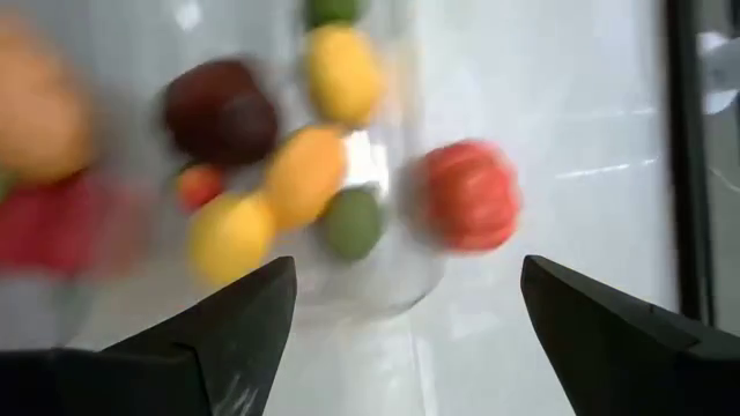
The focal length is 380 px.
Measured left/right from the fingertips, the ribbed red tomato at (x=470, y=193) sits 6 cm to the right.
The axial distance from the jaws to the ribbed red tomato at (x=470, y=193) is 15 cm.
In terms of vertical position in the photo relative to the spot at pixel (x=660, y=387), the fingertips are further up.
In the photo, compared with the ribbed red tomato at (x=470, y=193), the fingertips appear lower.
